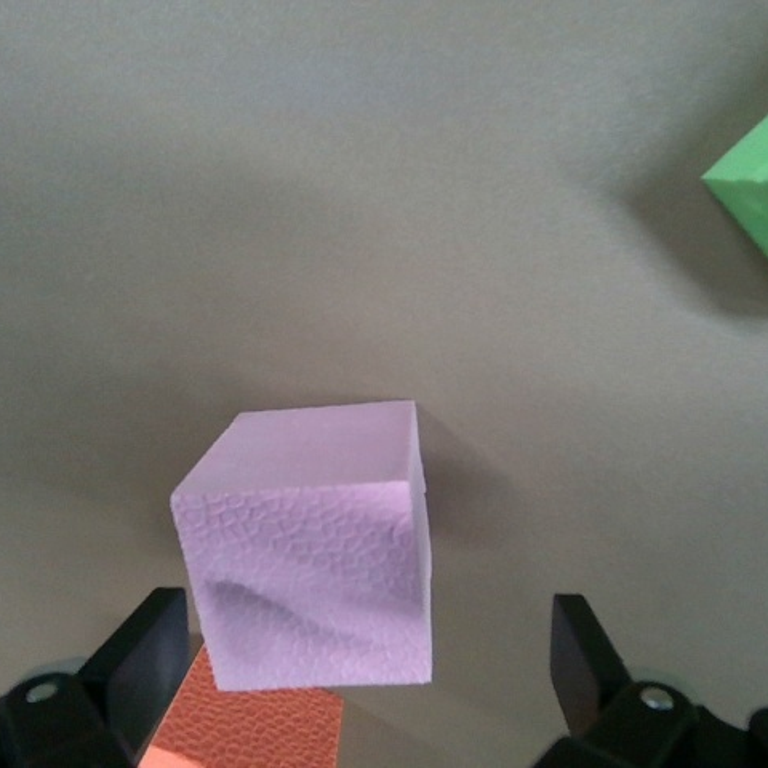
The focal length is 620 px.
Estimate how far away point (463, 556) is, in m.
0.220
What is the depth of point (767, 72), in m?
0.171
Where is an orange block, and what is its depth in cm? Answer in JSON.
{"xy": [210, 728], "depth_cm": 19.5}
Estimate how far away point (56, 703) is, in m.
0.101
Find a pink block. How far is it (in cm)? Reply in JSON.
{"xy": [300, 516], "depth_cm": 14.8}
